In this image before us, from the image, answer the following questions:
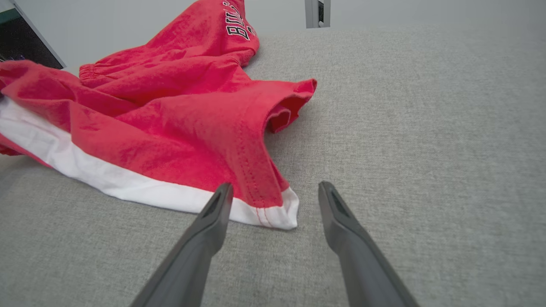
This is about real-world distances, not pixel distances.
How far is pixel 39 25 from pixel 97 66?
2.826ft

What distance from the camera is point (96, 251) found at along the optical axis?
12.2cm

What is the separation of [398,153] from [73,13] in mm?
1034

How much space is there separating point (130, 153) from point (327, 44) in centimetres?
24.0

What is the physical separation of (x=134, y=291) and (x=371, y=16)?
70.9 centimetres

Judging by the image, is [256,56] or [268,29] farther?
[268,29]

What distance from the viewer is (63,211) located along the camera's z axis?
0.145 metres

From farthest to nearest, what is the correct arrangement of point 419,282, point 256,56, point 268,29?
point 268,29
point 256,56
point 419,282

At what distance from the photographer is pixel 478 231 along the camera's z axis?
9.5cm

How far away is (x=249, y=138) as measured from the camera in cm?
11.5

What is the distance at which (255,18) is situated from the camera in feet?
2.035

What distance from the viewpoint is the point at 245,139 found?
4.57 inches

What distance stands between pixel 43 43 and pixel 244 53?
1065 mm

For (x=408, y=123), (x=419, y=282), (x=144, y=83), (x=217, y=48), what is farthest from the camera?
(x=217, y=48)

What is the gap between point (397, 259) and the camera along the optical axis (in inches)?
3.67

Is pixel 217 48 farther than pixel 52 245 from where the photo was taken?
Yes

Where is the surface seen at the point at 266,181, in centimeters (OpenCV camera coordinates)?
(-0.4, 1.5, 11.3)

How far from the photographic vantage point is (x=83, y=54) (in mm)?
796

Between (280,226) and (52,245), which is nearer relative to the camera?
(280,226)

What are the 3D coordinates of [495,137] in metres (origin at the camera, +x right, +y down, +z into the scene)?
(0.139, -0.011, 0.128)

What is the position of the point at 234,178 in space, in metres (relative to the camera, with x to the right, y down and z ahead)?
(-0.023, 0.016, 0.128)

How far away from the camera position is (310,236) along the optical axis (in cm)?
10.6

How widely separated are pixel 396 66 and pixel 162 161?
216mm
